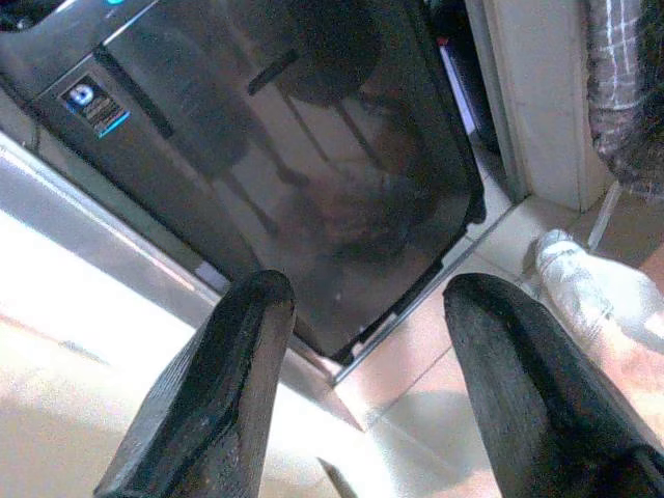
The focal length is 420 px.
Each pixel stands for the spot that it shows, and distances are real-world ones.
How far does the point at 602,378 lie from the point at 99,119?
535 mm

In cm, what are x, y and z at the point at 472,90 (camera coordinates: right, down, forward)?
(26.9, -30.9, 82.7)

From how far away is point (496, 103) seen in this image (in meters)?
0.754

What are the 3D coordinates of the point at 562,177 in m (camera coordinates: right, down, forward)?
(0.424, -0.131, 0.786)

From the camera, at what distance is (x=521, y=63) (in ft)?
2.122

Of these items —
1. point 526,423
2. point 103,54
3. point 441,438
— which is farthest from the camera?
point 441,438

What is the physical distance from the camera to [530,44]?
1.966 feet

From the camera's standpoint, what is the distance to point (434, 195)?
84.7cm

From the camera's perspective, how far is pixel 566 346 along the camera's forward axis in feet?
0.220

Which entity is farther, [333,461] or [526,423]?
[333,461]

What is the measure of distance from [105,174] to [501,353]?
1.765ft

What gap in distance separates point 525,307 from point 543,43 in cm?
63.3

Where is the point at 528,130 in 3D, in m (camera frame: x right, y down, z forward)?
(0.345, -0.211, 0.753)

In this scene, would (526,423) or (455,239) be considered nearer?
(526,423)

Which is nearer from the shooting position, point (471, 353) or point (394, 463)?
point (471, 353)

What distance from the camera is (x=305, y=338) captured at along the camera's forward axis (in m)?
0.903

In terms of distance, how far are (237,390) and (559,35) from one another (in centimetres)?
63.4

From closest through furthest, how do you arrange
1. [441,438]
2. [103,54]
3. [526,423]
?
[526,423]
[103,54]
[441,438]

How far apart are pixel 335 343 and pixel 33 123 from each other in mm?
696

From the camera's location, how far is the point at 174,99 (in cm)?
49.3

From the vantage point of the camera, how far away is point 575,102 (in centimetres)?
62.1

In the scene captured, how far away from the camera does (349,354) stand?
3.114ft

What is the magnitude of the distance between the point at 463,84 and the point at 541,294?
1.383ft
